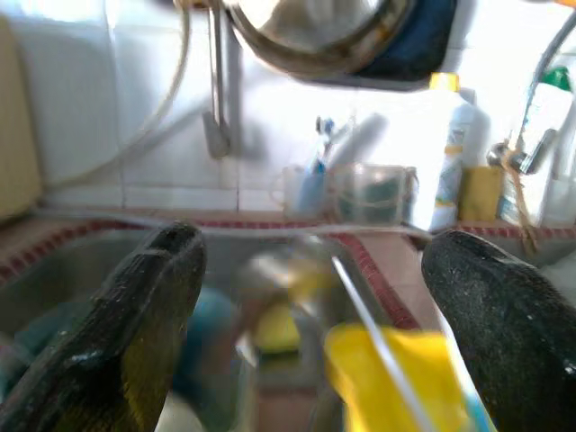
what is distance between the yellow bowl at (427, 373) and the point at (317, 201)
Use centimeters. A rough figure will do. Don't use digits.
=> forty centimetres
Find the depth of the yellow bowl at (427, 373). Use centimeters. A rough figure will do. Don't use digits.
=> eighteen centimetres
What's the camera depth reading for the point at (427, 408) (centimeters)? A rough figure will do. Don't use digits.
=> sixteen centimetres
what depth is the point at (317, 201) at
Use centimeters. A rough figure will do. Don't use digits.
=> fifty-seven centimetres
Depth of the point at (422, 337) from the viewer (centimeters)? A rough figure will do. Don't use digits.
=> twenty centimetres
Distance from the point at (18, 177) to the point at (270, 189) (centimeters)? A rough figure will do. Don't use digits.
=> thirty-six centimetres
